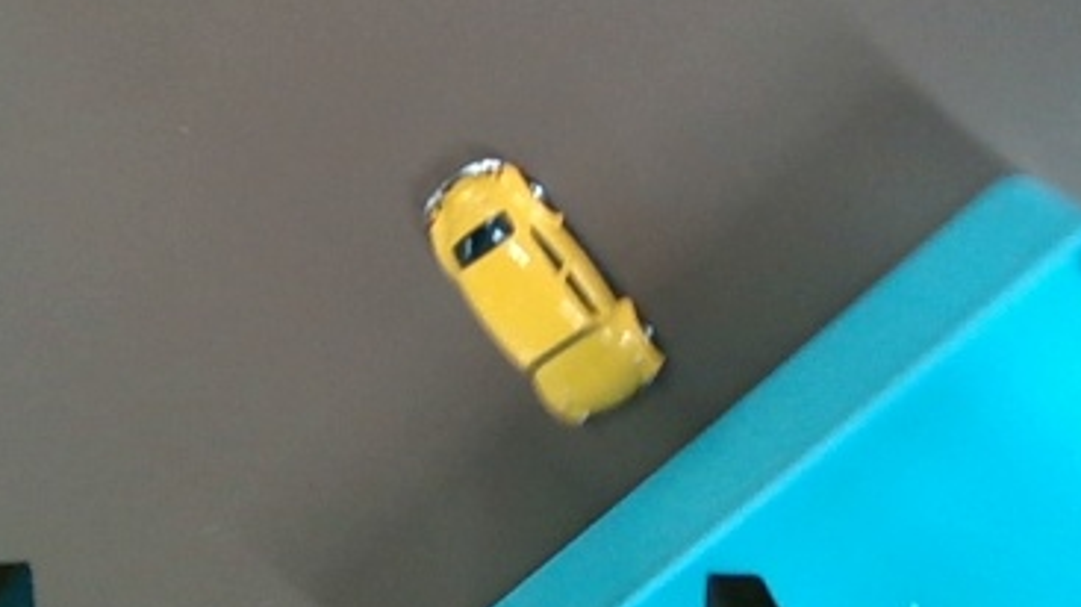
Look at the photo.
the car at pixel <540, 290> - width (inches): 1.9
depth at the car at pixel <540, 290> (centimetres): 41.5
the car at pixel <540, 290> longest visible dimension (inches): 4.2
